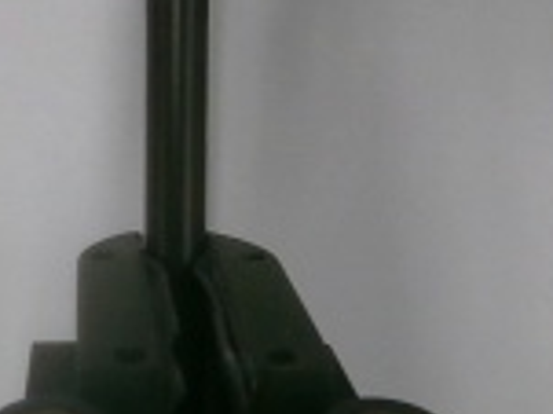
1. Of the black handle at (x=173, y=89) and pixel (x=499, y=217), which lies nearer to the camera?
black handle at (x=173, y=89)
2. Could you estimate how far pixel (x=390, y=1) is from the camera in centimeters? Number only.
20.5
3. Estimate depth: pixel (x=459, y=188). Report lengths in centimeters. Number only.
19.3
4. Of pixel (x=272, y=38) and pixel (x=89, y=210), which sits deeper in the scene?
pixel (x=272, y=38)
